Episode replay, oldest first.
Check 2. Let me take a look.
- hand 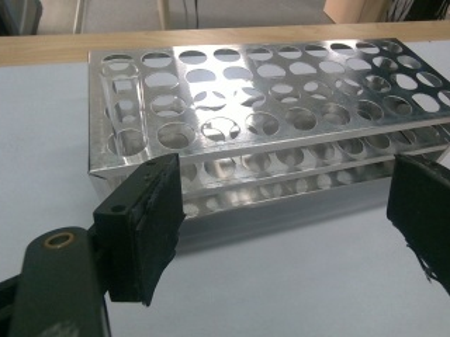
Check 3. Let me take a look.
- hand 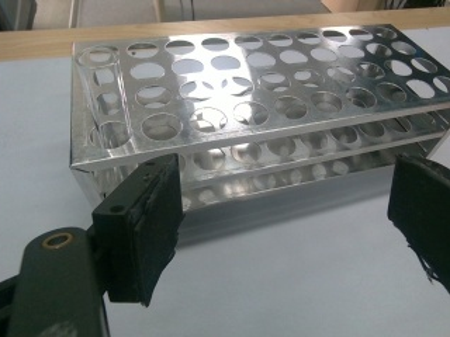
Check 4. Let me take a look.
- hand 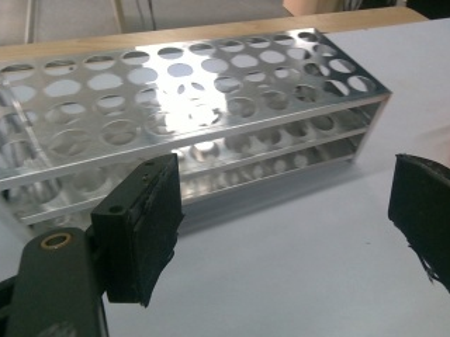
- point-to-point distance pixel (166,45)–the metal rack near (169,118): 8 cm.
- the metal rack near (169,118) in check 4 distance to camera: 18 cm.
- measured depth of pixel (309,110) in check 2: 18 cm.
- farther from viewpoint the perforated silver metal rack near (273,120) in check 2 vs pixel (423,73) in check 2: Pixel (423,73) in check 2.
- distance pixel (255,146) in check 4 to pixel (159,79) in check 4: 7 cm.
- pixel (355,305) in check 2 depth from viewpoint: 18 cm.
